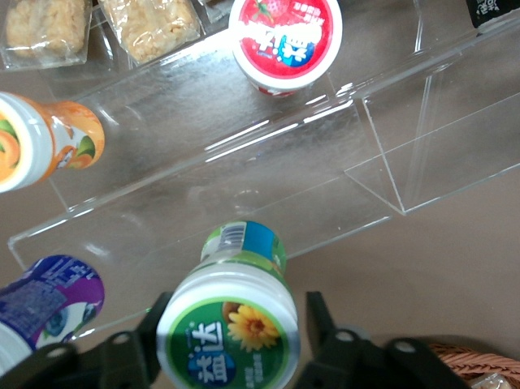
Input: Which has the lower depth value, the surface at <103, 43> or the surface at <242, 273>?
Output: surface at <242, 273>
Input: The green gum at <232, 325> is how far from the surface at <103, 43>? Use millimeters. Just the number.
Output: 310
Input: What's the straight distance from the surface at <195, 179> over to the surface at <242, 273>? Use millimeters. Just the number.
Output: 225
Input: Can you tell me which is farther away, the surface at <14, 211> or the green gum at <232, 325>?
Output: surface at <14, 211>
